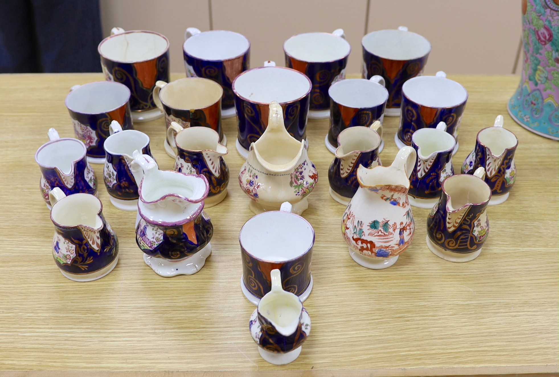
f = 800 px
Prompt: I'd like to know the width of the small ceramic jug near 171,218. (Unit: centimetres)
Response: 8.5 centimetres

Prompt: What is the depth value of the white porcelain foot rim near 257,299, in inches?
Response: 37.2 inches

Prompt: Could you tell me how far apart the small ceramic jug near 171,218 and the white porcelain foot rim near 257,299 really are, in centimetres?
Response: 13.8 centimetres

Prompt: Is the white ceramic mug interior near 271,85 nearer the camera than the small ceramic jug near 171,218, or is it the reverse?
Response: the small ceramic jug

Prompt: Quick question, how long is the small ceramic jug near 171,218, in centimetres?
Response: 14.8 centimetres

